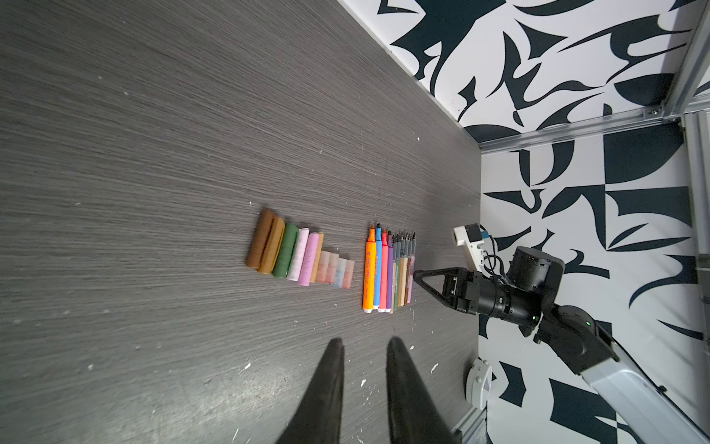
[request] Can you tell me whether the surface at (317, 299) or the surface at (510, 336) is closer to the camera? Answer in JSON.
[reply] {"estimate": "surface at (317, 299)"}
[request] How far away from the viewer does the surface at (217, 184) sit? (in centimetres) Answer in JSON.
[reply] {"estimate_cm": 23.7}
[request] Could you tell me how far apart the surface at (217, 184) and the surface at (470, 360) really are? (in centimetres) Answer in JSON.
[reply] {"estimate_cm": 75.4}
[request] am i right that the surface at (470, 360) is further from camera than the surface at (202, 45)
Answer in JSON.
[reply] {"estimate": true}
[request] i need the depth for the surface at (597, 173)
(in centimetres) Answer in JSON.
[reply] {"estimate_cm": 67.0}
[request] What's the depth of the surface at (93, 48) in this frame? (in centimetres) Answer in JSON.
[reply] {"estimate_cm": 18.0}
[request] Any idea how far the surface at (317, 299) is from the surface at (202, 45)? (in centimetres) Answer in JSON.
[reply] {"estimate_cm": 28.0}
